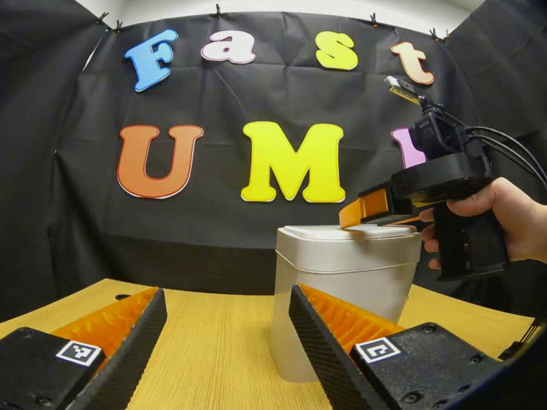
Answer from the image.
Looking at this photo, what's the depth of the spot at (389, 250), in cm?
28.3
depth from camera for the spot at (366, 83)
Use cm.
83.5
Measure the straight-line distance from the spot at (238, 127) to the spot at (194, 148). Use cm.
16.4
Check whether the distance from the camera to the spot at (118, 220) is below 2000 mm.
Yes.
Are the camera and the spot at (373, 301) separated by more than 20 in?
No.
